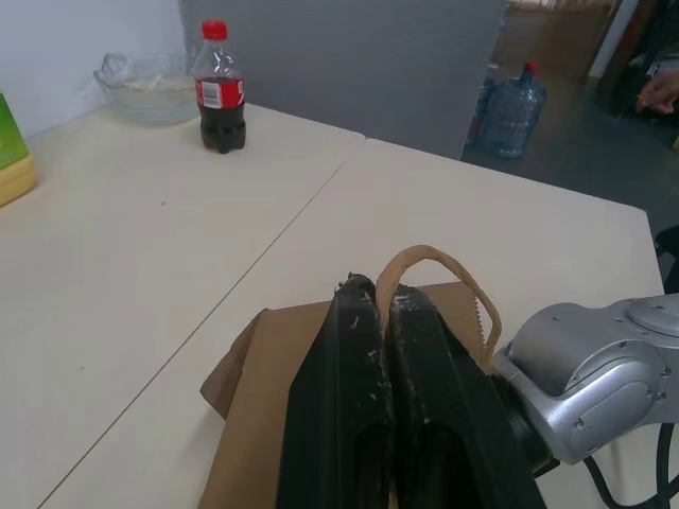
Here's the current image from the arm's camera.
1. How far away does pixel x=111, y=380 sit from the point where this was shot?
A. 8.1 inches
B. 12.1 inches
B. 12.1 inches
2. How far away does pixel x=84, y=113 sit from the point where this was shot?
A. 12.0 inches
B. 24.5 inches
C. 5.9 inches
B. 24.5 inches
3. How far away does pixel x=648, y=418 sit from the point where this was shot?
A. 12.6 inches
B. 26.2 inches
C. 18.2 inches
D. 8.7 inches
D. 8.7 inches
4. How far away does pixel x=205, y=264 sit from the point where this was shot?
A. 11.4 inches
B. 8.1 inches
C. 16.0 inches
C. 16.0 inches
